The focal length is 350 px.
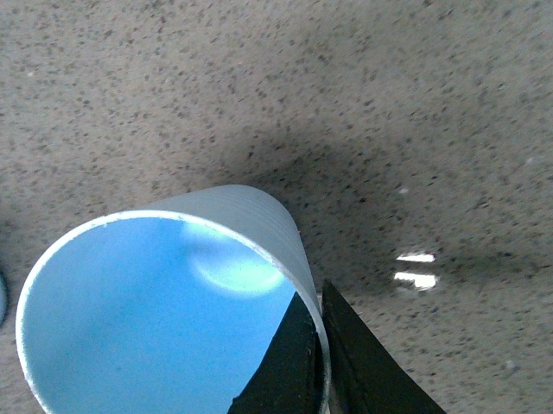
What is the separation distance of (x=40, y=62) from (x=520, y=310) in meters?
0.260

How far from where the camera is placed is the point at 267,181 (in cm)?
16.1

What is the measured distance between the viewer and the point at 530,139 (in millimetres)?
139

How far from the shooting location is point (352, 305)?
0.520ft

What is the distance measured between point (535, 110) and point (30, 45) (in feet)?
0.795

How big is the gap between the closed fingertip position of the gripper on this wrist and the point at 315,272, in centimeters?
6.1

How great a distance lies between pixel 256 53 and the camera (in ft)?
0.516

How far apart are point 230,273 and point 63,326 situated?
7.9cm

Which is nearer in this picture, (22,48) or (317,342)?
(317,342)

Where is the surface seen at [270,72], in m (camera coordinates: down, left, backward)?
(-0.063, 0.003, -0.157)

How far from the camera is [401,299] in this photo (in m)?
0.154

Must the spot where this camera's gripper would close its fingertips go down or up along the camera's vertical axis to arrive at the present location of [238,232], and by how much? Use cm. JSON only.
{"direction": "up", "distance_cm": 1.8}

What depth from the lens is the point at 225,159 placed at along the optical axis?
16.4 centimetres

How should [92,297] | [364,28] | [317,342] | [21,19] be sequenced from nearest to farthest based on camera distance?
[317,342] → [92,297] → [364,28] → [21,19]

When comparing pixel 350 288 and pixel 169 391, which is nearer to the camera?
pixel 169 391

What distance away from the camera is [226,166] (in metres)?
0.164

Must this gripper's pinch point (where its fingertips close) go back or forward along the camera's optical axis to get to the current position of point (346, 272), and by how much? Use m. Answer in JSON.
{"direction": "forward", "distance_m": 0.057}

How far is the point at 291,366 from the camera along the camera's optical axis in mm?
66

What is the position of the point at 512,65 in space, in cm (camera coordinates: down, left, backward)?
(-5.9, -9.6, -13.8)

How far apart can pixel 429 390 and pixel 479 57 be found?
147mm

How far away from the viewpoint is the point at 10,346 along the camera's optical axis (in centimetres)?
19.9

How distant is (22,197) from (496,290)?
24.2cm

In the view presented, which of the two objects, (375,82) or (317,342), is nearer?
(317,342)

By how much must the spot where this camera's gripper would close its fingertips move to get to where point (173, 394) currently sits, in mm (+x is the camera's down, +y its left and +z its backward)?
(37, 41, -10)

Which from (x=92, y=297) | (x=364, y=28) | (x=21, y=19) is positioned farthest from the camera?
(x=21, y=19)

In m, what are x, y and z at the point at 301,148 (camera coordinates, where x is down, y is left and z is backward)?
(-0.028, -0.011, -0.157)
